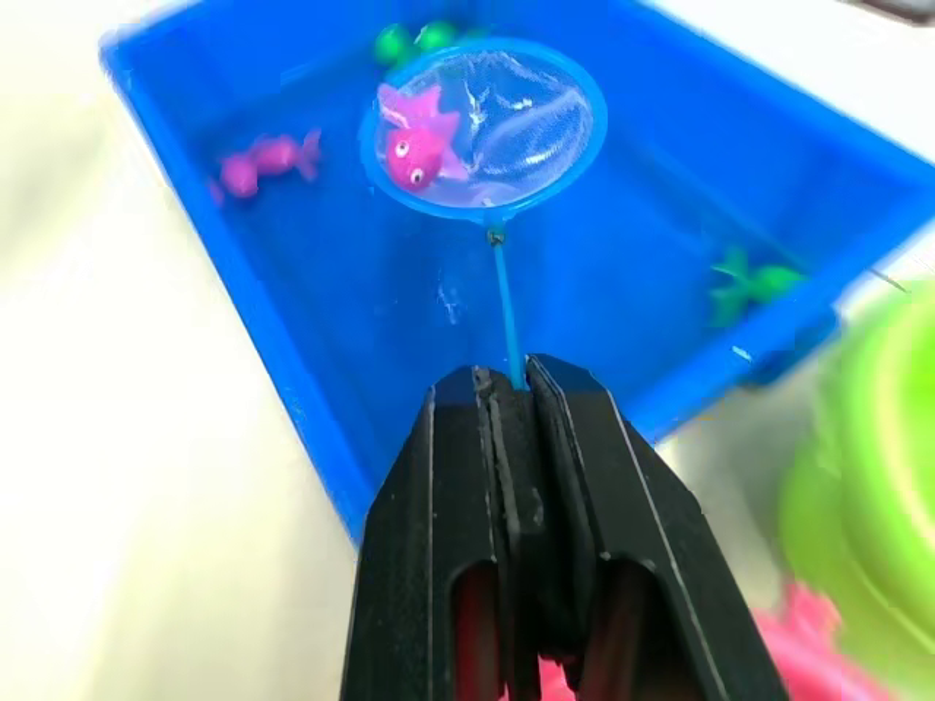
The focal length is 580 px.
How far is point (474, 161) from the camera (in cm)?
17.7
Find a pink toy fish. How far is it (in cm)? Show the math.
Pixel: (420, 156)
Opposite edges: (388, 140), (456, 130)
Span in the image = sqrt((456 - 388)^2 + (140 - 130)^2) = 69 px
Real span: about 2.2 cm
Depth = focal length * real span / span in the image = 580 * 2.2 / 69 = 18.5 cm
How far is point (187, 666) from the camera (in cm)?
20.1
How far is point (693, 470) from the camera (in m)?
0.202
